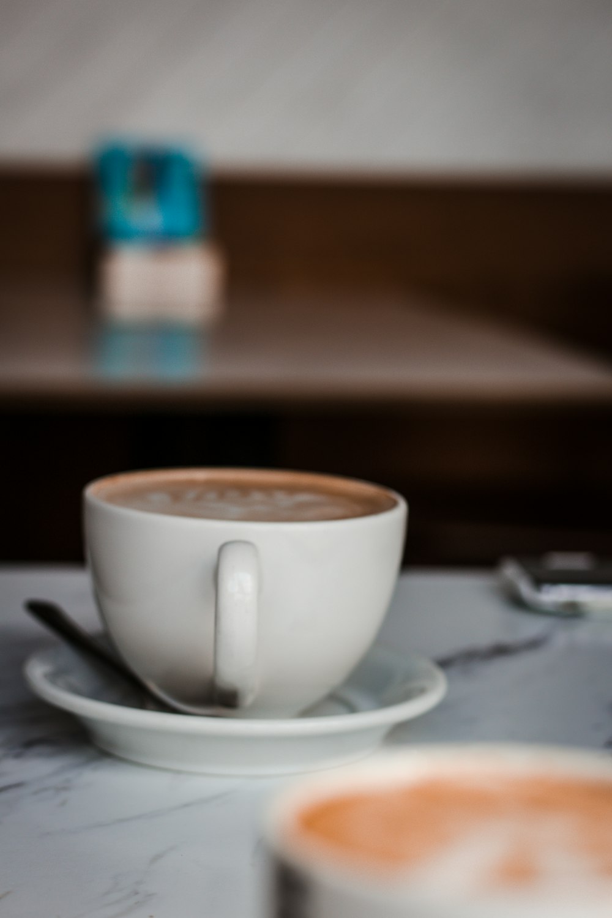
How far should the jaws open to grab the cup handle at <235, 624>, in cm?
around 1.3 cm
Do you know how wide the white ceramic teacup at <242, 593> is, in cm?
around 10.1 cm
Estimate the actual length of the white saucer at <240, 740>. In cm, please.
around 13.5 cm
